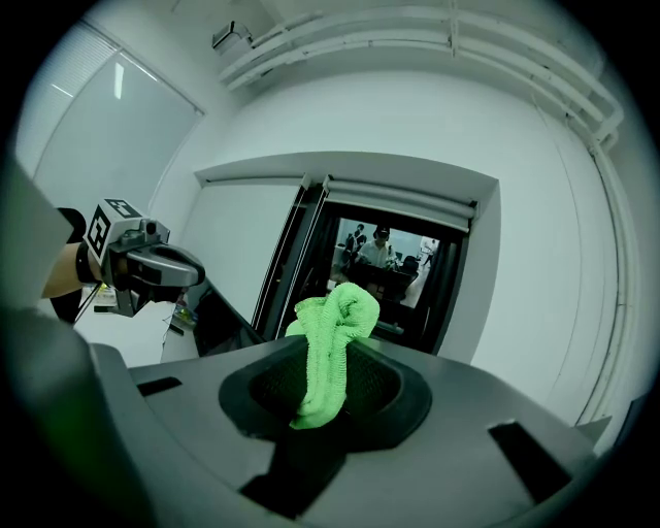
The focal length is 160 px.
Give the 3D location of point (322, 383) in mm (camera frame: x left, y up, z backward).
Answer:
(6, -83, -91)

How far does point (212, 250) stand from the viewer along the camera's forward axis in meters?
0.942

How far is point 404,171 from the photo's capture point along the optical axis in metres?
0.541

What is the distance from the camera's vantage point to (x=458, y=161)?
40.2cm

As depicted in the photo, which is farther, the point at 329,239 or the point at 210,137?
the point at 210,137

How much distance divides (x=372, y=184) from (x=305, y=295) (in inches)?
27.13

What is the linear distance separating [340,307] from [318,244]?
78.5 cm

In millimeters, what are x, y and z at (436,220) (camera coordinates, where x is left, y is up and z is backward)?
(-458, 177, -591)

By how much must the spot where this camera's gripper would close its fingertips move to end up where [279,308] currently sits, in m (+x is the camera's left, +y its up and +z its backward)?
(0.263, -0.200, -0.679)

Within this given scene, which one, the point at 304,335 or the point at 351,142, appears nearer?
the point at 304,335

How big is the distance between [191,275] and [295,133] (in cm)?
88.3

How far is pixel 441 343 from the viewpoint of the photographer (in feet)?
1.703

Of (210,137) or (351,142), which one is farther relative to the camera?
(210,137)

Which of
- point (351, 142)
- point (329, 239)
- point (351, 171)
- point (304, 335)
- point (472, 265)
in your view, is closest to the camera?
point (304, 335)

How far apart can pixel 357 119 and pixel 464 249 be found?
76.7 centimetres

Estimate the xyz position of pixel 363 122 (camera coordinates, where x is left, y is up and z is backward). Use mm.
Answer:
(-148, 634, -566)

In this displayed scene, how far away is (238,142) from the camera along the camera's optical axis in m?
0.898

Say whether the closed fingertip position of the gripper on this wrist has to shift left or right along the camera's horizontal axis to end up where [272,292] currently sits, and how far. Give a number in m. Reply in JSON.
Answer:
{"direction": "left", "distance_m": 0.307}

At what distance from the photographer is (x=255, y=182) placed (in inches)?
36.68

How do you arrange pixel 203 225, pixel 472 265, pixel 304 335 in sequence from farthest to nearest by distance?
1. pixel 203 225
2. pixel 472 265
3. pixel 304 335

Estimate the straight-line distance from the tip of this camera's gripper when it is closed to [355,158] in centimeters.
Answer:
67.6

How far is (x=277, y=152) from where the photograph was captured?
0.691m

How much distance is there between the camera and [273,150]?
0.709 meters

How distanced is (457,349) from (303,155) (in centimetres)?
99.3

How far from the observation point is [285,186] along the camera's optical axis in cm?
82.9

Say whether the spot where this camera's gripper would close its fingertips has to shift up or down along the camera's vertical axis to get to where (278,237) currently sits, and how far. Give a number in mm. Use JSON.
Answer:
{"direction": "up", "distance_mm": 172}

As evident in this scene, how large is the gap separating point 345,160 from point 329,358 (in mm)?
714
